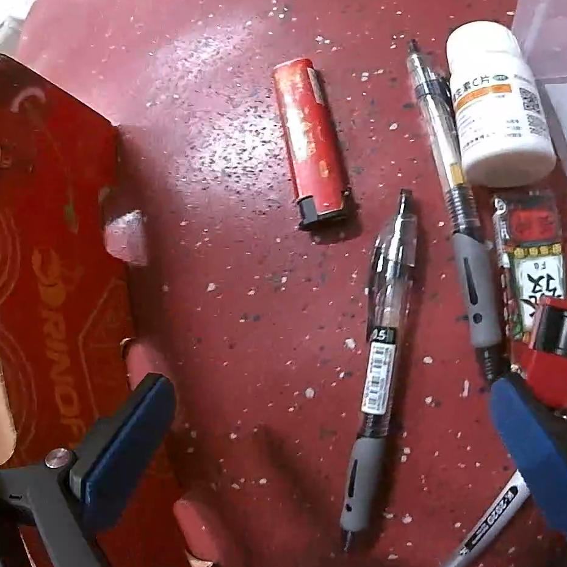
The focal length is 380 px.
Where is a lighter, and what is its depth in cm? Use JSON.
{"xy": [312, 140], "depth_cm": 13.4}
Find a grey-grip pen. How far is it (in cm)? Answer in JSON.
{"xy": [381, 359], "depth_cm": 11.9}
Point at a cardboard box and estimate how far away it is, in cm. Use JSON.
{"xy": [36, 293], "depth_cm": 10.3}
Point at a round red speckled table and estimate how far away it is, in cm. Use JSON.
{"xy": [218, 109], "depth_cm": 15.8}
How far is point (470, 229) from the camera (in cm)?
11.8
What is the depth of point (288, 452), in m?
0.131
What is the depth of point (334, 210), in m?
0.129
